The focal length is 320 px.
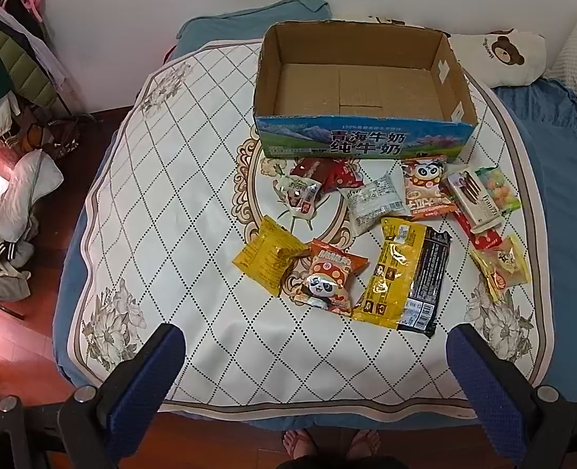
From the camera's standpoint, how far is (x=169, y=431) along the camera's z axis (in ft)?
3.484

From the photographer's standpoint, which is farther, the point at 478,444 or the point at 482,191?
the point at 478,444

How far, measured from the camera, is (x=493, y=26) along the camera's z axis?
37.72 inches

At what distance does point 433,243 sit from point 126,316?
0.457 metres

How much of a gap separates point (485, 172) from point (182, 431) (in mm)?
1315

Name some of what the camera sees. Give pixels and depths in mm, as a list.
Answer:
- panda pouch (331, 277): 408 mm
- yellow-and-black pack (403, 277): 404 mm
- quilted cover (176, 211): 467 mm
- open cardboard box (364, 137): 417 mm
- snacks (389, 229): 432 mm
- yellow pouch (268, 253): 417 mm

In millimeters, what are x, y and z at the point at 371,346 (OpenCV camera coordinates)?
(105, 145, 389)

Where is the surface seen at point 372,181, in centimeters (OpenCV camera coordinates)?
(12.3, -7.8, 45.7)

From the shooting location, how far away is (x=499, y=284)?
377mm

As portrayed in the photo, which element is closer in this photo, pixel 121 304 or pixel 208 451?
pixel 121 304

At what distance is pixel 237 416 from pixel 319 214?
337 mm

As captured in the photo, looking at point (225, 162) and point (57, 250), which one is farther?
point (57, 250)

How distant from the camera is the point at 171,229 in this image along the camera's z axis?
1.498 feet

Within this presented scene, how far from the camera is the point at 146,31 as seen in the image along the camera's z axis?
1257 millimetres

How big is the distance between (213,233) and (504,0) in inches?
56.26

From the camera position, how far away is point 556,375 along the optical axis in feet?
1.854

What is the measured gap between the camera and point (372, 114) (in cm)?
50.1

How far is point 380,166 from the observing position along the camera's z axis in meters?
0.470
